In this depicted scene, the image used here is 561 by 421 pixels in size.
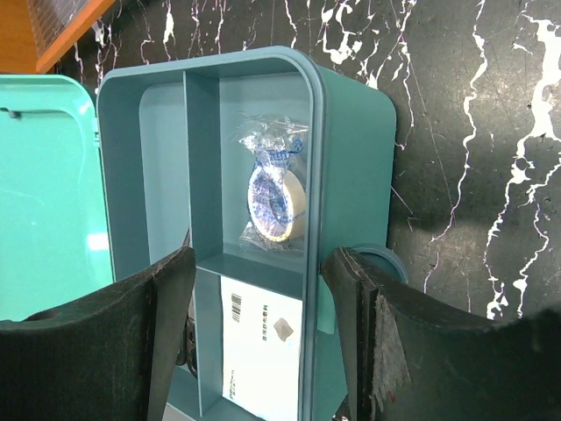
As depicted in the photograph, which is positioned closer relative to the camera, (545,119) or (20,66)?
(545,119)

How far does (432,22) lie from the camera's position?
21.5 centimetres

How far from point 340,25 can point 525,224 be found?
0.18m

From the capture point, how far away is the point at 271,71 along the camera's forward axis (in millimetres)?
170

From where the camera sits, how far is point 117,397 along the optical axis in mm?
76

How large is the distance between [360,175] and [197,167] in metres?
0.09

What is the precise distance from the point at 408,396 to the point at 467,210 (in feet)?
0.61

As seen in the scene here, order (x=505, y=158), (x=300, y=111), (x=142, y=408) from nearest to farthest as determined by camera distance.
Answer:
(x=142, y=408) < (x=300, y=111) < (x=505, y=158)

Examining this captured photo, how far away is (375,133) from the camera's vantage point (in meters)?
0.19

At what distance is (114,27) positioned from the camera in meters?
0.38

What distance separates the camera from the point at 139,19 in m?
0.36

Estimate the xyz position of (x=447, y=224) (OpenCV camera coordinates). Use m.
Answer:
(0.113, 0.007, 0.233)

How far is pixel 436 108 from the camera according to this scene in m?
0.22

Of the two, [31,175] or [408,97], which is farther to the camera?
[31,175]

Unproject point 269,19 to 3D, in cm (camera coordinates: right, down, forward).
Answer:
(-0.9, -15.7, 27.7)

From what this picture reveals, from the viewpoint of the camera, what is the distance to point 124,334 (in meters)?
0.08

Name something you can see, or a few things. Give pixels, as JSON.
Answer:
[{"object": "wrapped tape roll", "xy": [273, 188]}]

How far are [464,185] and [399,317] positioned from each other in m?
0.18
